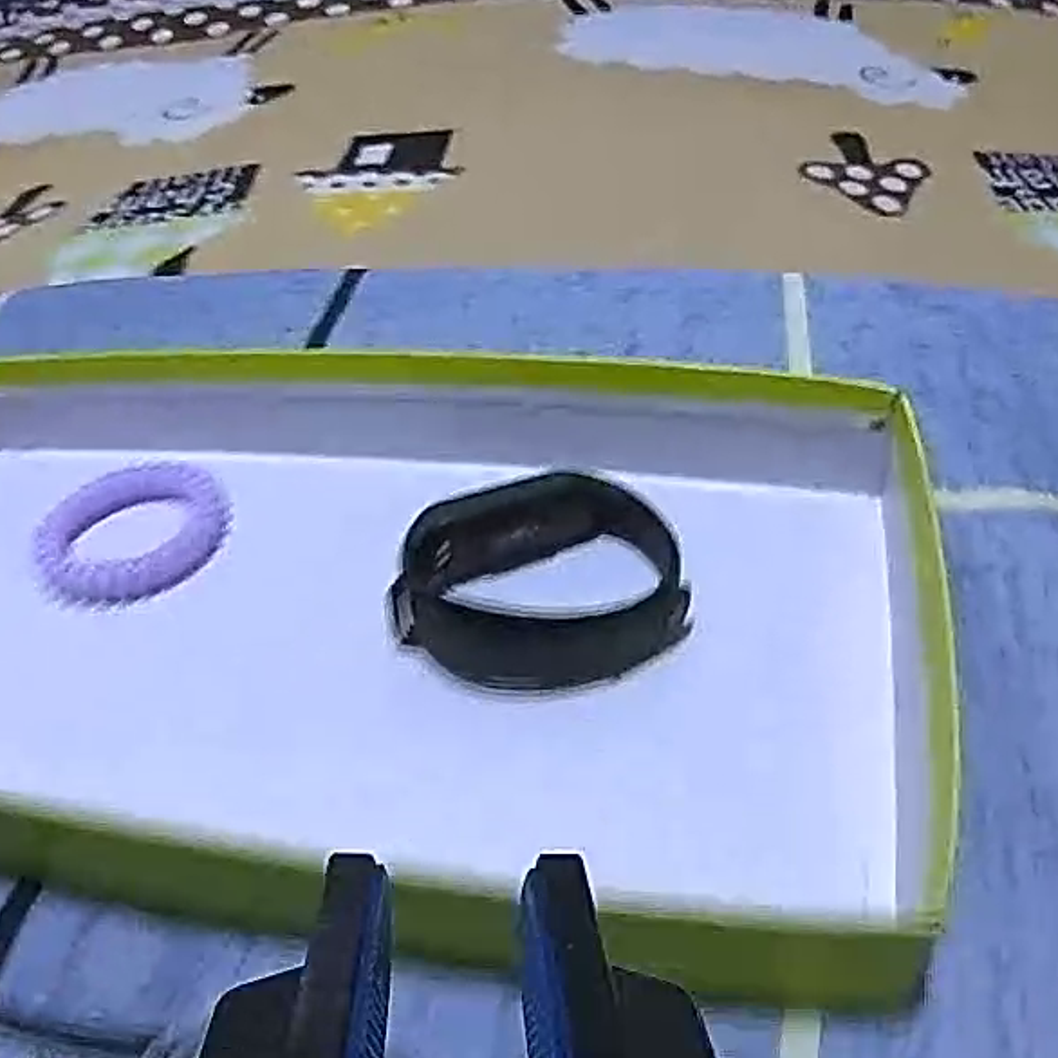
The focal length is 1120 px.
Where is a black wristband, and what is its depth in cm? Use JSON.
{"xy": [519, 522], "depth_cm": 26.1}
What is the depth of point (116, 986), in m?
0.197
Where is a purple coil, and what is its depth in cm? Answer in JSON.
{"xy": [76, 580], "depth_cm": 27.4}
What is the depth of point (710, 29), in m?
0.839
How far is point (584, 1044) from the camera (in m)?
0.085
